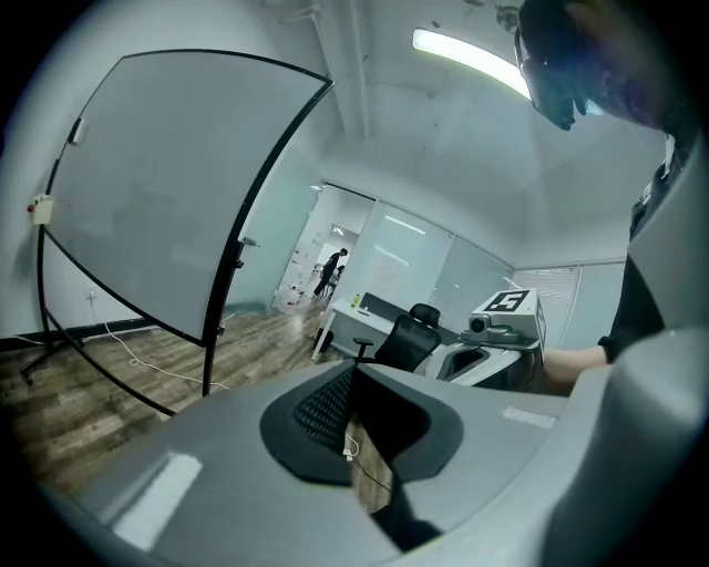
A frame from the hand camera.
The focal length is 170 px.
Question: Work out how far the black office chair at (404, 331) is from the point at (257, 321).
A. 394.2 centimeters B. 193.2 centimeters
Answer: B

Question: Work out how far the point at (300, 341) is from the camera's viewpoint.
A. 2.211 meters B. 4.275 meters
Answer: A

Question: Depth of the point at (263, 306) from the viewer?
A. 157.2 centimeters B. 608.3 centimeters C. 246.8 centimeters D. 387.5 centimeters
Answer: C

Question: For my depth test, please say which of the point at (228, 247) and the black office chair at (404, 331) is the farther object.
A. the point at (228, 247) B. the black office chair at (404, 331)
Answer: B

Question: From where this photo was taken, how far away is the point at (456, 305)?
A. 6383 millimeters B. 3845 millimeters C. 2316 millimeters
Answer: C

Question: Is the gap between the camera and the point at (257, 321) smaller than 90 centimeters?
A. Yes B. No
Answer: B

